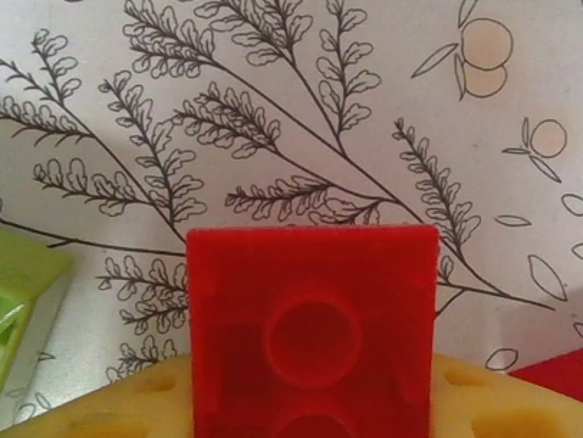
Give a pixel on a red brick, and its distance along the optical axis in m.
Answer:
(312,329), 0.069 m

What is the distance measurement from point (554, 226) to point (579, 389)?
0.092 feet

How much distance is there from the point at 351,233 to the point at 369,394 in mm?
20

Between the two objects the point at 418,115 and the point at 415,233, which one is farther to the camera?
the point at 418,115

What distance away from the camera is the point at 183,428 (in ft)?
0.228

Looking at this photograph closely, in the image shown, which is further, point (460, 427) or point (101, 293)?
point (101, 293)

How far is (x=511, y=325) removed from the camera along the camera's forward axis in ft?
0.343

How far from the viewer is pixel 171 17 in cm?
8.8

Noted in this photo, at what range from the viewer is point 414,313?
7.0cm

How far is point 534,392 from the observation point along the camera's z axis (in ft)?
0.250

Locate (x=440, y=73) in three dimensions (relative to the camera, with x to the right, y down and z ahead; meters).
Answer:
(0.025, -0.025, 0.093)

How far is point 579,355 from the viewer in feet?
0.344

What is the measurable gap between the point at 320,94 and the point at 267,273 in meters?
0.038

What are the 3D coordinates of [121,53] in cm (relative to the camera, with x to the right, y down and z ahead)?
(-2.7, -2.7, 8.8)

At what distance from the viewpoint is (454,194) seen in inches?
3.87

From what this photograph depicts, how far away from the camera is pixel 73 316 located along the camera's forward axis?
9.7 centimetres
